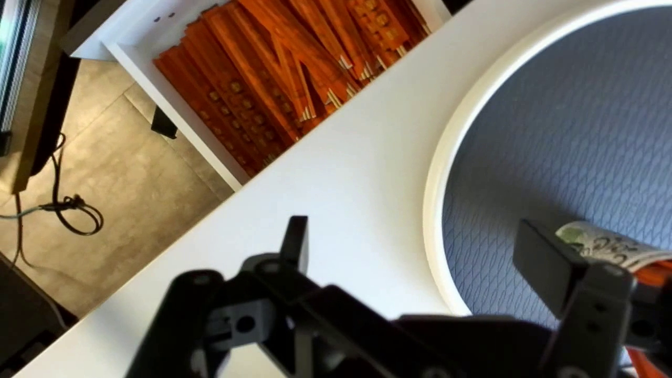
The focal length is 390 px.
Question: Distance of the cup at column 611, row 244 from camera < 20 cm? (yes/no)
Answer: No.

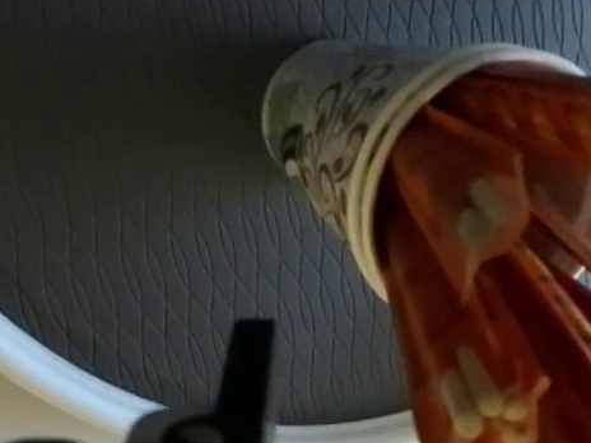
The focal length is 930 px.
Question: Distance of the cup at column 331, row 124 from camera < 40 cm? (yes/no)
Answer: Yes.

